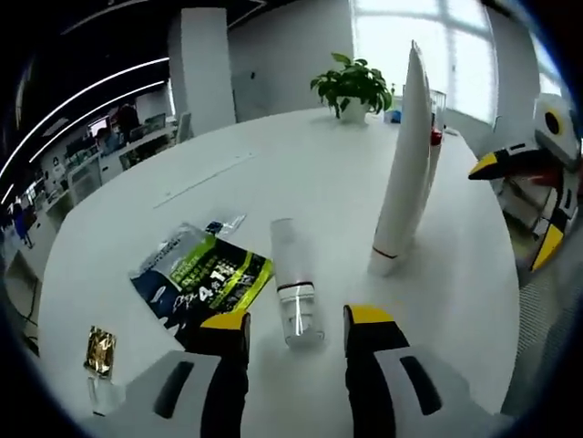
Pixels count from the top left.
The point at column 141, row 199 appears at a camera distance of 34.1 cm.
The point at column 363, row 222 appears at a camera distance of 23.5 cm.
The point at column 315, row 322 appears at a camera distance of 14.0 cm.
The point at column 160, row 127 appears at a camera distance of 255.6 cm.
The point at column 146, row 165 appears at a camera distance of 57.8 cm.
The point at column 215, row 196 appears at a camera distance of 31.1 cm.
